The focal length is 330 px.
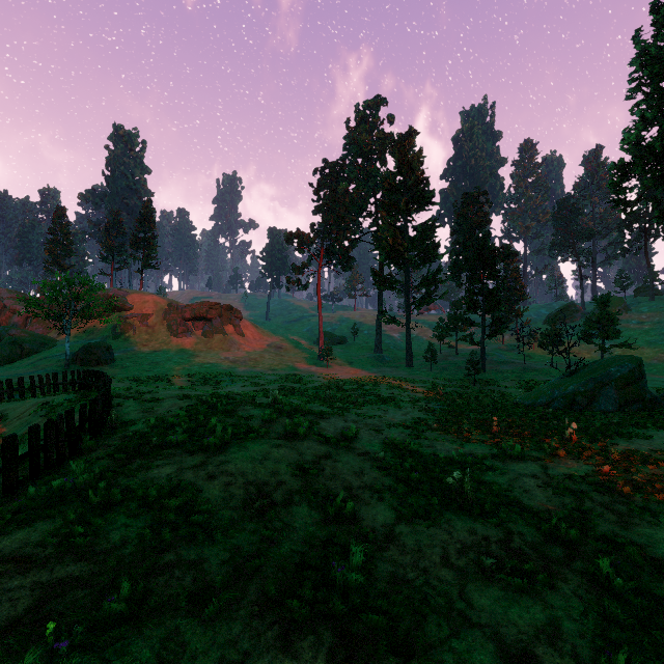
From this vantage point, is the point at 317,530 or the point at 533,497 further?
the point at 533,497

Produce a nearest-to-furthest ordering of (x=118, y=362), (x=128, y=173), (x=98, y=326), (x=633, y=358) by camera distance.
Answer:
1. (x=633, y=358)
2. (x=118, y=362)
3. (x=98, y=326)
4. (x=128, y=173)

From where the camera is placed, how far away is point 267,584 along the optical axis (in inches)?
193

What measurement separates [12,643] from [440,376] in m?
38.4

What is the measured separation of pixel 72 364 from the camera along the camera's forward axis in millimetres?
36312

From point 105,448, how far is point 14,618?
590 centimetres

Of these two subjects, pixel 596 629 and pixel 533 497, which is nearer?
pixel 596 629

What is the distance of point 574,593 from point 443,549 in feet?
6.29

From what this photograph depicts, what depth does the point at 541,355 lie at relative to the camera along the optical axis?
49750mm

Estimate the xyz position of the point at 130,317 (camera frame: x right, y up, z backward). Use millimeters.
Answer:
(-30600, 2124, -50344)

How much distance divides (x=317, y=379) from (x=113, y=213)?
56680mm

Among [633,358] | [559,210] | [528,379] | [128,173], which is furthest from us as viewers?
[128,173]

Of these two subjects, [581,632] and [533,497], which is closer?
[581,632]

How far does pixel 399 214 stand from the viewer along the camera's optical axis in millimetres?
44562

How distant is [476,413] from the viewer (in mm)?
18984

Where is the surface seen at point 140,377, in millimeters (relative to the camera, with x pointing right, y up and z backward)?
(-19405, -4575, -33656)

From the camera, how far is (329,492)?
767cm

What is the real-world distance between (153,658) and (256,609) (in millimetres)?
1262

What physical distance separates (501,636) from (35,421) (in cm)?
1727

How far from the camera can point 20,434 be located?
13.3 meters

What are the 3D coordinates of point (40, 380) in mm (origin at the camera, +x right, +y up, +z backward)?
(-16518, -2738, -18844)

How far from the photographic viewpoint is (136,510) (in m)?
5.73

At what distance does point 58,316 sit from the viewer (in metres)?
33.1
